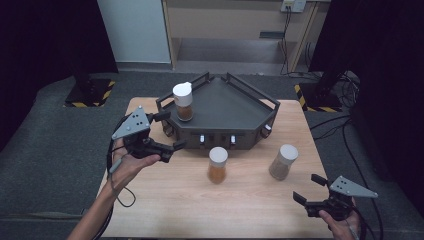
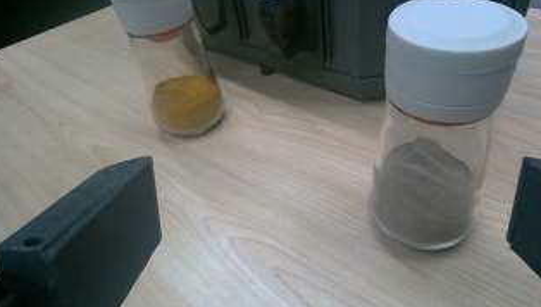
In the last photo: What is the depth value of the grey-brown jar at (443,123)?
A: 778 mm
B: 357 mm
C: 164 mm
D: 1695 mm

C

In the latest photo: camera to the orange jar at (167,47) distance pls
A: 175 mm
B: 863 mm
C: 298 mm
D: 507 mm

C

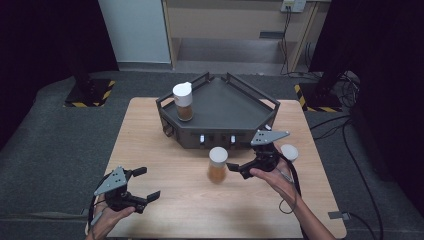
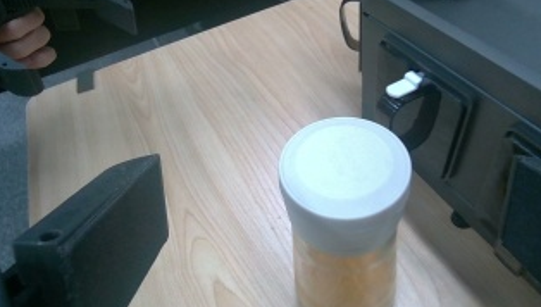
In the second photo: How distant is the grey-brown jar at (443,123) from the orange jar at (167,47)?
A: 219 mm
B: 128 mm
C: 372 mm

A

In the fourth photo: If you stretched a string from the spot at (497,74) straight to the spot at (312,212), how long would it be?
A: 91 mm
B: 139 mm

B

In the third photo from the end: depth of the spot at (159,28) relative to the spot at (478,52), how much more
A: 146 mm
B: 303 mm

A

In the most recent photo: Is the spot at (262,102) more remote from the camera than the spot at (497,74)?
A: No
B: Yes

B

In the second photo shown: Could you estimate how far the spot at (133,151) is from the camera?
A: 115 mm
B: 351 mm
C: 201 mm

B

